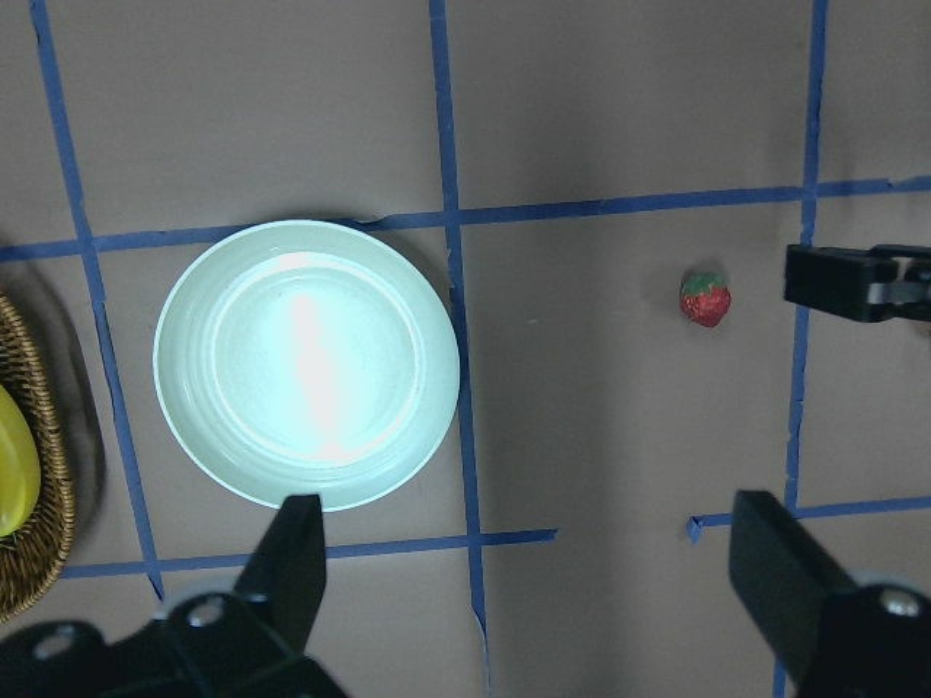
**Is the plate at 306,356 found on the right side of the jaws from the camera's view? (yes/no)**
no

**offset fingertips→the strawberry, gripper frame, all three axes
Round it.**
0.13 meters to the right, 0.01 meters up, 0.29 meters forward

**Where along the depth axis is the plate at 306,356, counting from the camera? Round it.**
0.46 meters

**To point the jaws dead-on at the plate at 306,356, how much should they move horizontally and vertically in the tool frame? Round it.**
0.13 meters to the left, 0.03 meters down

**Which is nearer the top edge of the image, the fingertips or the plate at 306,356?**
the plate at 306,356

